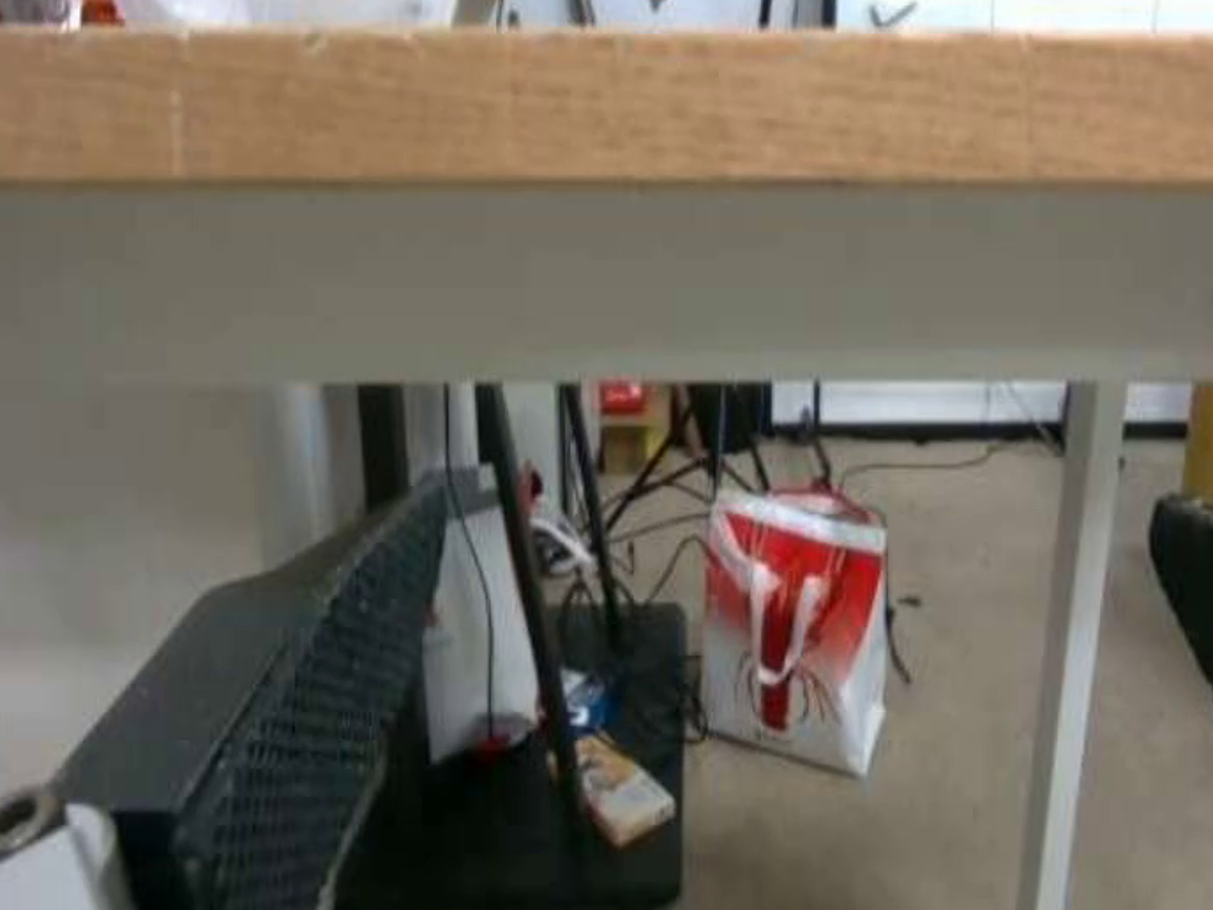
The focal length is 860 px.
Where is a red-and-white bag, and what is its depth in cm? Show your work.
Pixel: (791, 637)
Endpoints: (705, 632), (885, 632)
Size in the image = 885 - 705 = 180 px
Physical size: about 29.7 cm
Distance = focal length * physical size / size in the image = 860 * 29.7 / 180 = 141.9 cm
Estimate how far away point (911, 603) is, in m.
1.954
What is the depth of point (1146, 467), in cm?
283.2
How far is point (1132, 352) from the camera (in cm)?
26.8
